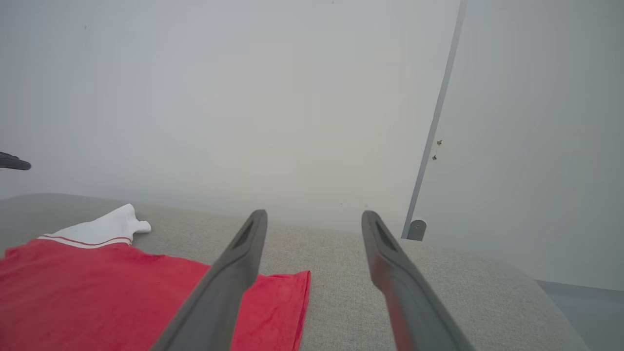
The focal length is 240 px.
pixel <287, 250> or pixel <290, 285> nearer camera = Pixel <290, 285>
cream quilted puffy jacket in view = False
plain pale wall in frame = True
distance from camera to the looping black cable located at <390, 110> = Not visible
